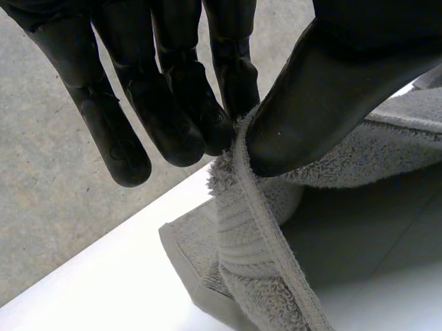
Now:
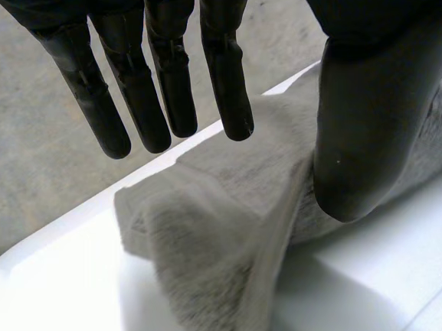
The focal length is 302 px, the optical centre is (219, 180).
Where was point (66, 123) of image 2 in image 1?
[15, 211]
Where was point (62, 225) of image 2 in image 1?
[9, 314]
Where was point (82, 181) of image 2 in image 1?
[32, 264]
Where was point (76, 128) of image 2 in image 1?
[25, 214]
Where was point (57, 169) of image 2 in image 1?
[5, 255]
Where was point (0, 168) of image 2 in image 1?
out of view
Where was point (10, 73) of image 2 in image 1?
out of view
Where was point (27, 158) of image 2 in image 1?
out of view
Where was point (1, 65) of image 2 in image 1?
out of view
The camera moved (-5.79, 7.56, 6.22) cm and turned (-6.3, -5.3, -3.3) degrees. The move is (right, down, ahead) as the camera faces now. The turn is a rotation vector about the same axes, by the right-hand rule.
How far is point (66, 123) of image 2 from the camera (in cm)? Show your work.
Same point in image 1: (15, 211)
Lens distortion: small
With the camera's turn undone = (15, 211) rotated by (6.3, 5.3, 3.3) degrees = (54, 167)
Disparity in y = 167 - 123 = 44 px
Pixels from centre = 167 - 180 = -13 px
Depth = (focal length * move down - pixels from centre * move ahead) / disparity = (302 * 7.56 - (-13) * 6.22) / 44 = (2283.12 - (-80.86)) / 44 = 2363.98 / 44 = 53.7 cm
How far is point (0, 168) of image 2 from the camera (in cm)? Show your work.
Same point in image 1: out of view, so can't triangulate
Depth ≈ 50.3 cm
